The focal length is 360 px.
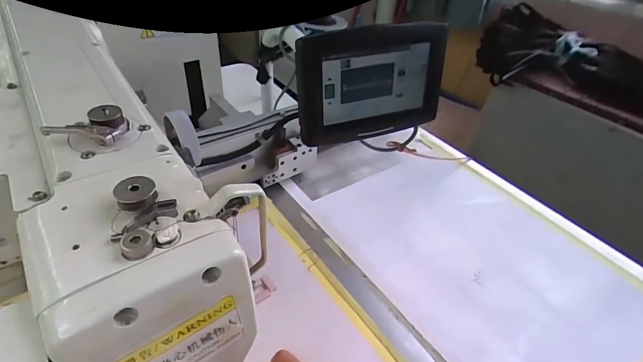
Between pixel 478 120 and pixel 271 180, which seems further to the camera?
pixel 478 120

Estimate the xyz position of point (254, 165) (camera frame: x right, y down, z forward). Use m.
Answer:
(-0.113, -0.025, 0.600)

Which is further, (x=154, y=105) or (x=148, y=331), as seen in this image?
(x=154, y=105)

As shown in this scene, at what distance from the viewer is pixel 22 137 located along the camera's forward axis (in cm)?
30.2

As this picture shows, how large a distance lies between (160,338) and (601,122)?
54.95 inches

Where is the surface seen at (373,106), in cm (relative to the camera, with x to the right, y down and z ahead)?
(6.8, -9.8, 47.0)

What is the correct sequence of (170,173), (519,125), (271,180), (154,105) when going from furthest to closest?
1. (519,125)
2. (154,105)
3. (271,180)
4. (170,173)

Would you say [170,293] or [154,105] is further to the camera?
[154,105]

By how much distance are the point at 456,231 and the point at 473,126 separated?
103.6 cm

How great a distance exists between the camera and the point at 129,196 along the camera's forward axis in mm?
229

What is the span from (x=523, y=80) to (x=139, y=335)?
141.6 centimetres

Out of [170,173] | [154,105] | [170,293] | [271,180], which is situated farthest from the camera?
[154,105]

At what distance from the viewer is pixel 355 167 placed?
0.71 meters

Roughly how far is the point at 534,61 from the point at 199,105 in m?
1.14

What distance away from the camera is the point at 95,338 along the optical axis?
0.19 meters

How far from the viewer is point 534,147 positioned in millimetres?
1377

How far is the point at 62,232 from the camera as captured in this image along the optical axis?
221 millimetres

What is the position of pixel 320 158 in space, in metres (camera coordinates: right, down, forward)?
(-0.002, -0.046, 0.729)

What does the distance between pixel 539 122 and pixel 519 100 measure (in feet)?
0.39

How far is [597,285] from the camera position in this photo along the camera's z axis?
1.883 ft

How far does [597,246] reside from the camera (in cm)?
60.1

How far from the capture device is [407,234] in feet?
1.90

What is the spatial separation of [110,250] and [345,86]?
0.32m
